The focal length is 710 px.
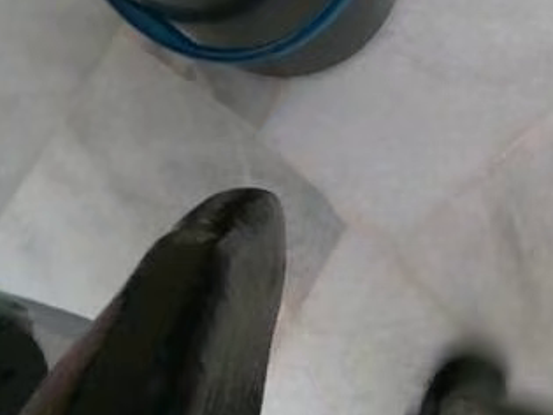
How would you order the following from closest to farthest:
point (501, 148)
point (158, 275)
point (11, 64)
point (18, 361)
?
1. point (158, 275)
2. point (18, 361)
3. point (501, 148)
4. point (11, 64)

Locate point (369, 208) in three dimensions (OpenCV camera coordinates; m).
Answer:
(0.090, 0.000, 0.686)

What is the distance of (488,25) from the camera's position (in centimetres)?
66.7

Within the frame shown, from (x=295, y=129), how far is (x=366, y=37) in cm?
11.4

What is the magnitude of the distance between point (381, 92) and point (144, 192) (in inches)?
10.26

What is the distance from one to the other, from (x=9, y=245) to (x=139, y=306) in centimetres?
75.5

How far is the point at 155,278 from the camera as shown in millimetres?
74

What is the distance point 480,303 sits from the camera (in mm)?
658

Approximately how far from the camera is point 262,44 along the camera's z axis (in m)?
0.576

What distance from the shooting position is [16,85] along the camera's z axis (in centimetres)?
78.7

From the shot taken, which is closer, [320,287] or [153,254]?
[153,254]

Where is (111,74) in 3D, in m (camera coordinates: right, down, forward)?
(-0.171, -0.140, 0.760)

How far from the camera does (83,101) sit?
0.767 meters

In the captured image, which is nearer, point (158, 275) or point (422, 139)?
point (158, 275)

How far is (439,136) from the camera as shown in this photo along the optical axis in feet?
2.211

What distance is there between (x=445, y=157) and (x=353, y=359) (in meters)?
0.211

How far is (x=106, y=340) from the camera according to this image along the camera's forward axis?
0.225 ft

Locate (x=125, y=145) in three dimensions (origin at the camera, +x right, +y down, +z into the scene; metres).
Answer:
(-0.153, -0.066, 0.752)

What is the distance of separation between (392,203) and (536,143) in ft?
0.489

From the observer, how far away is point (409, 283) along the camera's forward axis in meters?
0.673

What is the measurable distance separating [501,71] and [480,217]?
0.469 feet

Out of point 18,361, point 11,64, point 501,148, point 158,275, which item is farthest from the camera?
point 11,64

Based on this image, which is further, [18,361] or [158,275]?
[18,361]
